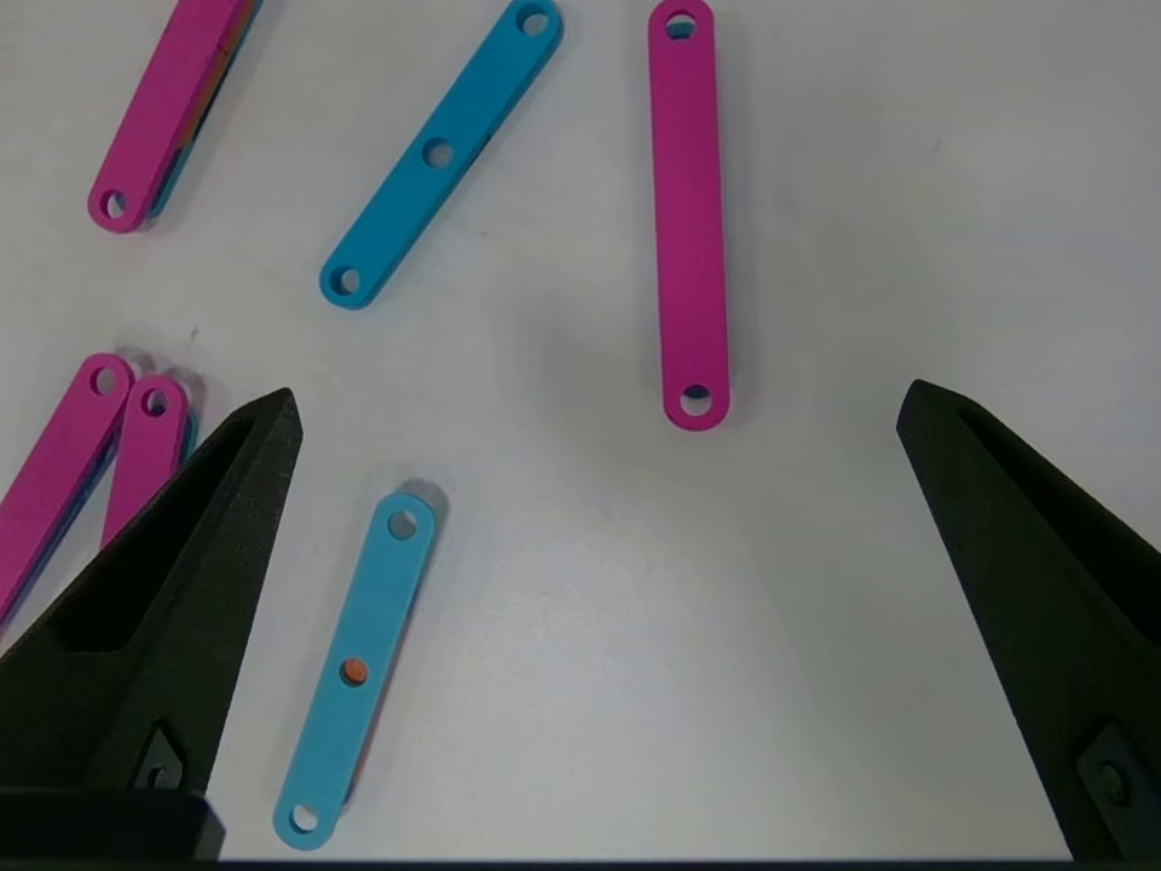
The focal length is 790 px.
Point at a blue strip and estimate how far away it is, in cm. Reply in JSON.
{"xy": [510, 58], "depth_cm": 24.8}
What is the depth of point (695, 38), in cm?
23.5
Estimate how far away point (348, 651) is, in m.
0.249
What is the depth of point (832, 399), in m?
0.246
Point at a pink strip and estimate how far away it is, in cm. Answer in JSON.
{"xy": [682, 58], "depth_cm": 23.5}
